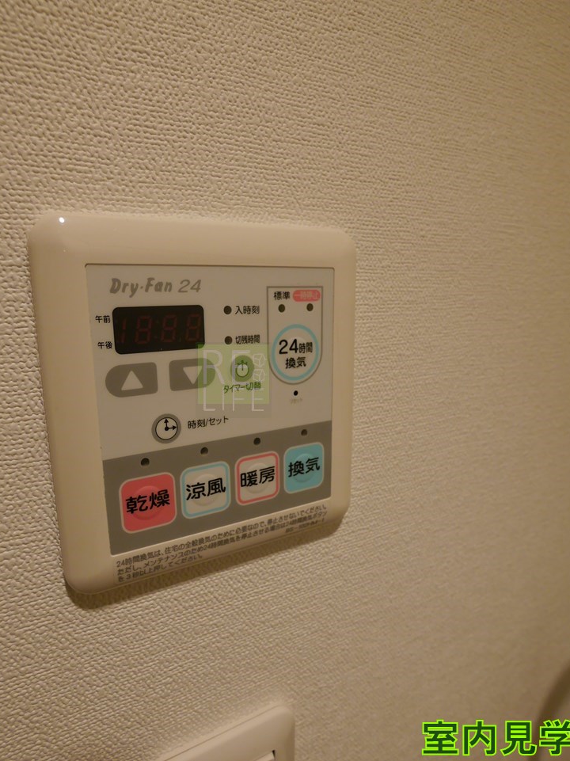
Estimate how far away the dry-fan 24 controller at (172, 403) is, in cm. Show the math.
Endpoints: (106, 215), (106, 591)
Real span ≈ 13.6 cm
Span in pixels = 591 − 215 = 376 px
Focal length ≈ 410 px
Distance = focal length × real span / span in pixels = 410 × 13.6 / 376 = 14.8 cm
